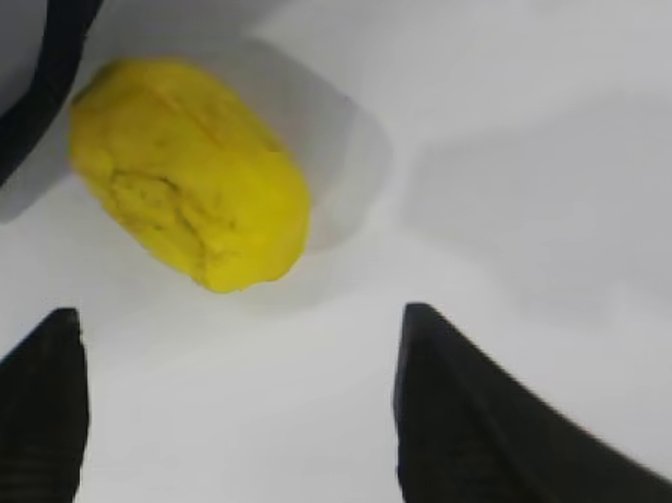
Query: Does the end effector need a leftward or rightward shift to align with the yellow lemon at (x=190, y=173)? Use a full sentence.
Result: Compared with the jaws, the yellow lemon at (x=190, y=173) is off to the left.
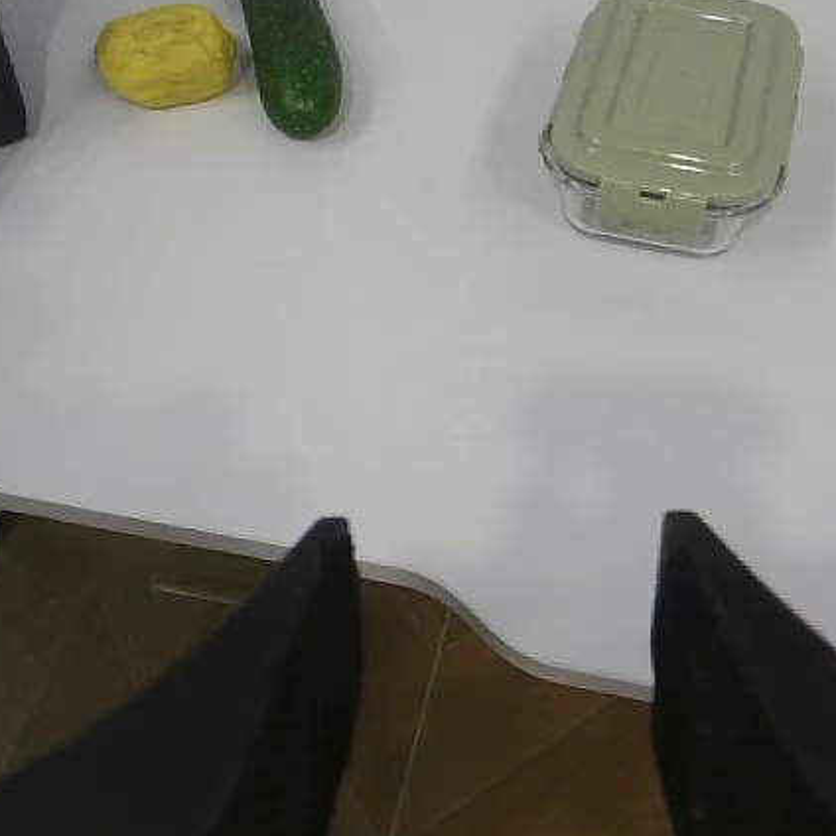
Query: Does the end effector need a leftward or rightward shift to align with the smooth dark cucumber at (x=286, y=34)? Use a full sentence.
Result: Compared with the jaws, the smooth dark cucumber at (x=286, y=34) is off to the left.
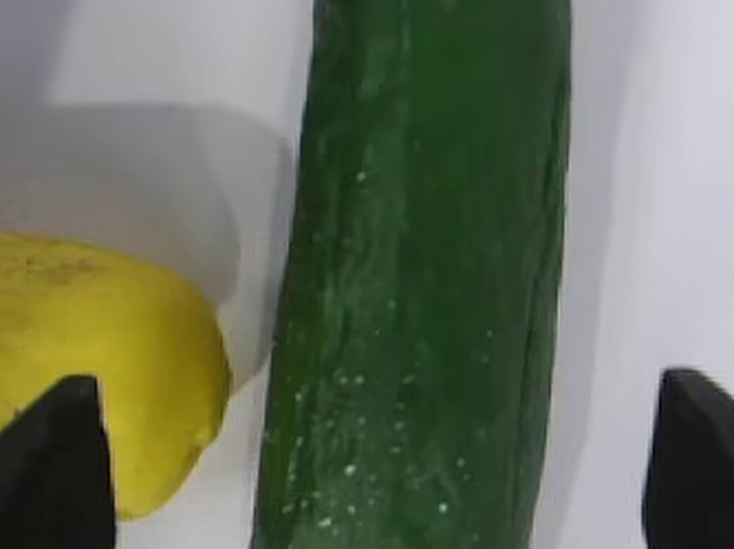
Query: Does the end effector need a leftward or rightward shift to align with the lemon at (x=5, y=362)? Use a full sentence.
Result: Compared with the jaws, the lemon at (x=5, y=362) is off to the left.
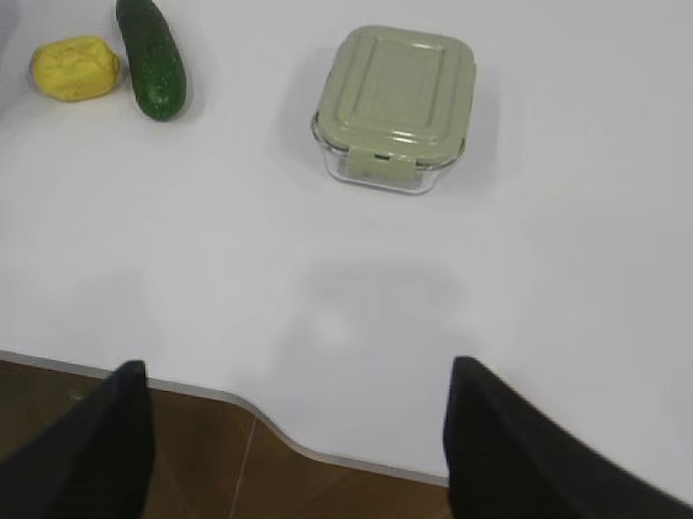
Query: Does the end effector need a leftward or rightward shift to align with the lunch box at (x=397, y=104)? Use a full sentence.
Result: Compared with the jaws, the lunch box at (x=397, y=104) is off to the right.
